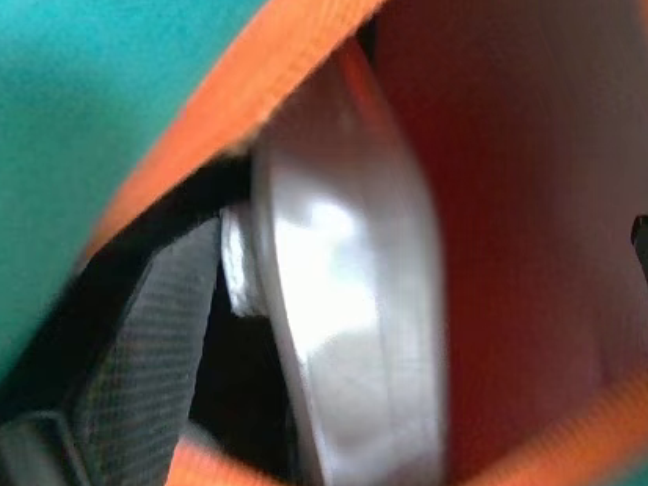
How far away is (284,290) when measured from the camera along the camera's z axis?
0.097 meters

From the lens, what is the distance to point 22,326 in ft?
0.213

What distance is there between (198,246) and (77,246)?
21 mm

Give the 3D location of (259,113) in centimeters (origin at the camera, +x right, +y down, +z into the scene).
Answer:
(-0.7, -1.5, 7.2)

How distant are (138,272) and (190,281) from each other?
16 millimetres

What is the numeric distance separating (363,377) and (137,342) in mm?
44

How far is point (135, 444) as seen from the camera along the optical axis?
0.071 meters

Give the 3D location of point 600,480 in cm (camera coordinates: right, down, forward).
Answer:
(4.1, 3.6, 9.1)

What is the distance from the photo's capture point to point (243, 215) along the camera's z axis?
0.097 metres

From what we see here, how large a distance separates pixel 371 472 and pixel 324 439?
0.011 m

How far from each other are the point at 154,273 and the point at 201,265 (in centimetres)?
1.8

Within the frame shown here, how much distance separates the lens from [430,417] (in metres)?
0.107

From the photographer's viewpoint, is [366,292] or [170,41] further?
[366,292]

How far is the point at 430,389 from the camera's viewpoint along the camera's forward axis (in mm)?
105

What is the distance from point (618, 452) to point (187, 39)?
0.082 metres

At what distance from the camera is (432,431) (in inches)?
4.25

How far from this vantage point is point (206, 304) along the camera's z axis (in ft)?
0.317

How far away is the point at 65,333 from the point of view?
2.57 inches

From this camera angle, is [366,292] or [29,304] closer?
[29,304]

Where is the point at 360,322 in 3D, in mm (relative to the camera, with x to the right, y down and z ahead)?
(6, 13, 100)
